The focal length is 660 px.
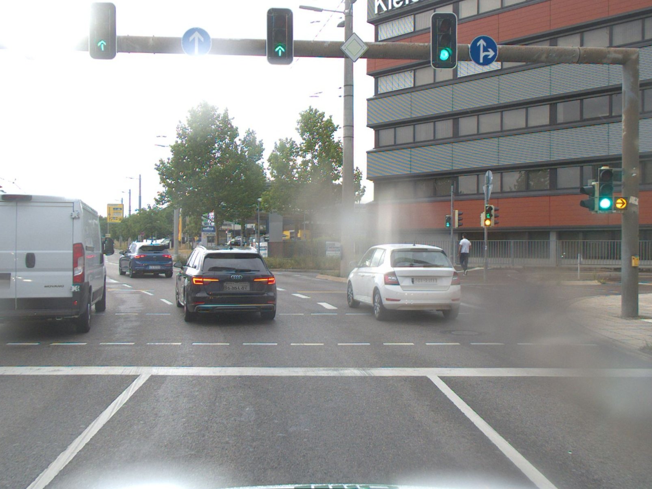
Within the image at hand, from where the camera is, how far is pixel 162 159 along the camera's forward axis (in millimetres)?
45449

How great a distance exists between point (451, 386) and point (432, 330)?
4528 mm

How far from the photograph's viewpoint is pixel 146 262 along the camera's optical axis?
26674 mm

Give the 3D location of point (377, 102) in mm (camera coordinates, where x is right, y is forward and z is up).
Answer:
(4009, 51828, 10647)

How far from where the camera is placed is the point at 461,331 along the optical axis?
1193cm

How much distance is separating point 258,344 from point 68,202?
11.8 ft

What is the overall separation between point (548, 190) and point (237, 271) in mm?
34508

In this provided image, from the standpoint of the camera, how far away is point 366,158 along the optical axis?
2057 inches

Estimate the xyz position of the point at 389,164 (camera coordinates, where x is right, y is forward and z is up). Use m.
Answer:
(4.92, 51.09, 5.88)

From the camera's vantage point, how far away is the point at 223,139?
1751 inches

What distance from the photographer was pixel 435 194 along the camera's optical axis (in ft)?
160

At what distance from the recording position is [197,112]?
1815 inches

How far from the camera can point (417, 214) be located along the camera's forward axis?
1930 inches

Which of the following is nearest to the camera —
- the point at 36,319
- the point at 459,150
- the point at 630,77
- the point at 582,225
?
the point at 36,319

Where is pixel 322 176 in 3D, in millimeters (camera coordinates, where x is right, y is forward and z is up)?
(-200, 35969, 3554)

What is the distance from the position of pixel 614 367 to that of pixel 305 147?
2978 centimetres

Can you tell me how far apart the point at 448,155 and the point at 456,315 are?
3613cm

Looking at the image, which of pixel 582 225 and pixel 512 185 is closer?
pixel 582 225

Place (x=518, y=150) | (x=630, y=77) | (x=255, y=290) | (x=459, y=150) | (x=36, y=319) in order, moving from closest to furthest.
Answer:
(x=36, y=319) → (x=255, y=290) → (x=630, y=77) → (x=518, y=150) → (x=459, y=150)

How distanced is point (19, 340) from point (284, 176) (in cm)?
2697

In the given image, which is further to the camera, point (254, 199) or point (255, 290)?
point (254, 199)

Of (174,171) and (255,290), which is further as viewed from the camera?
(174,171)

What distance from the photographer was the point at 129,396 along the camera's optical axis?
657cm
